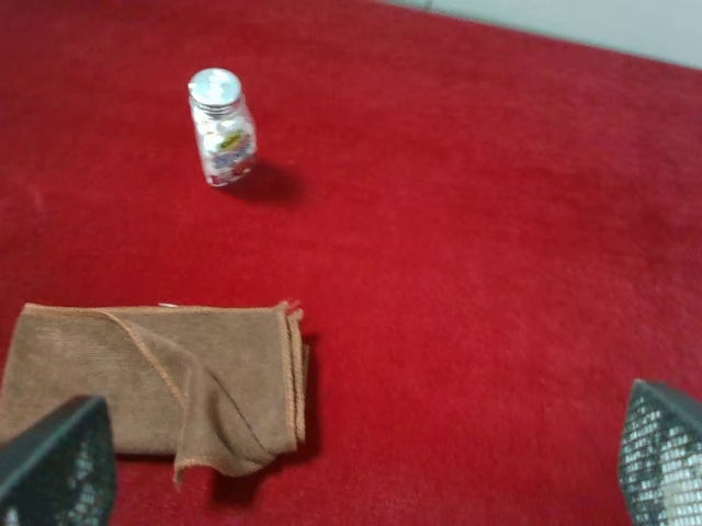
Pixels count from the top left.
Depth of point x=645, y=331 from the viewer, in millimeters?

477 millimeters

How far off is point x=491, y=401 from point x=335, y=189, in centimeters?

19.1 centimeters

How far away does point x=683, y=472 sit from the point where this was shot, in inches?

3.8 inches

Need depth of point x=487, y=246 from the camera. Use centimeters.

49.5 centimeters

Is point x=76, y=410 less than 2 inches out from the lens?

Nope

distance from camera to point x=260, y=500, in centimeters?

39.9 centimeters

